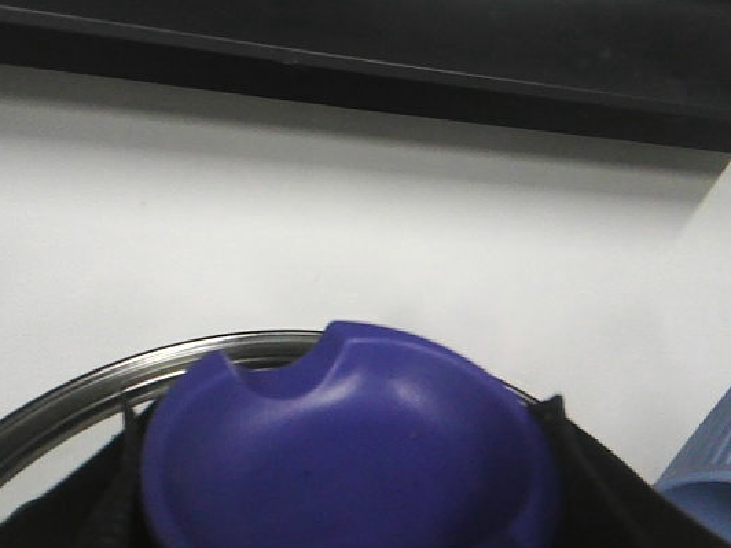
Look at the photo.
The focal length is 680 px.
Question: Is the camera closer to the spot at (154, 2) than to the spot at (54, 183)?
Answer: Yes

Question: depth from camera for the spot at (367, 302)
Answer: Around 42.5 centimetres

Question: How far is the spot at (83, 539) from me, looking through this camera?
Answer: Around 7.3 centimetres

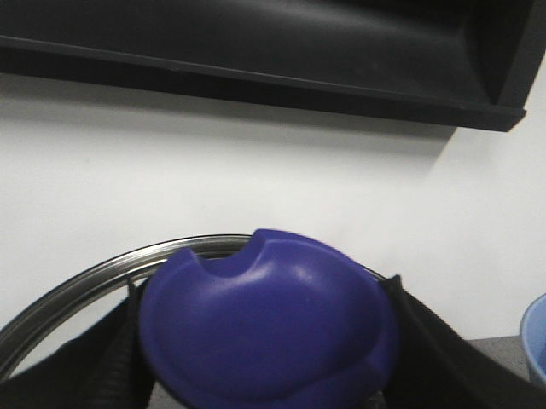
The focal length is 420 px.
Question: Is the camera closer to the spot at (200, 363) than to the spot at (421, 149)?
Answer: Yes

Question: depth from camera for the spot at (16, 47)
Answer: Around 25.7 centimetres

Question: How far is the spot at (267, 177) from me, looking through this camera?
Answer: Around 41.4 centimetres

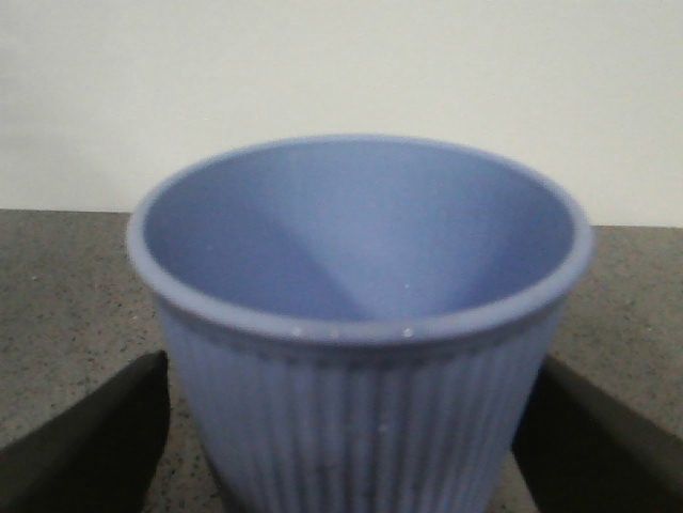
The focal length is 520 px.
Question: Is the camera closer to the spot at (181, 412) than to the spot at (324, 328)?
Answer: No

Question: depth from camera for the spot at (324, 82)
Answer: Around 30.2 centimetres

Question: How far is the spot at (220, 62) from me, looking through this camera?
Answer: Around 30.0 centimetres

